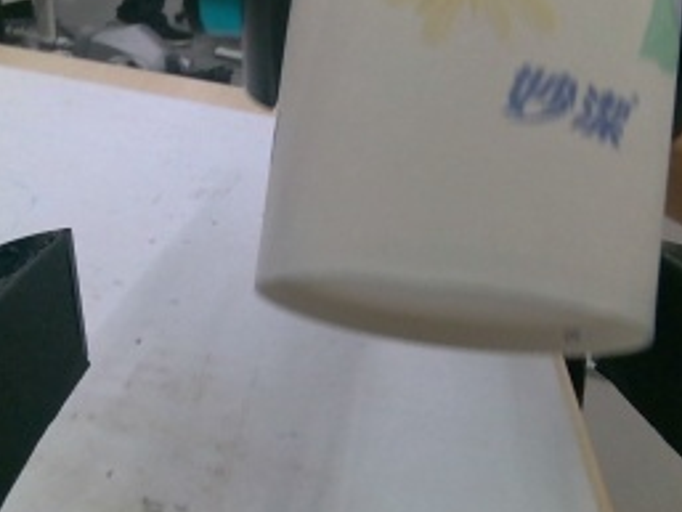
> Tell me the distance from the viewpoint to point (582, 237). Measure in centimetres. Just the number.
7.5
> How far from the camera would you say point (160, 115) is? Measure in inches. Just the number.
18.8
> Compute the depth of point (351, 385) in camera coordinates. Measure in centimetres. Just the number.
26.1
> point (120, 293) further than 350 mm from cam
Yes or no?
No.
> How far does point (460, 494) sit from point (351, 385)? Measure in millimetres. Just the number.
64
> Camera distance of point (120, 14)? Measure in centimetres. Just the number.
272.9
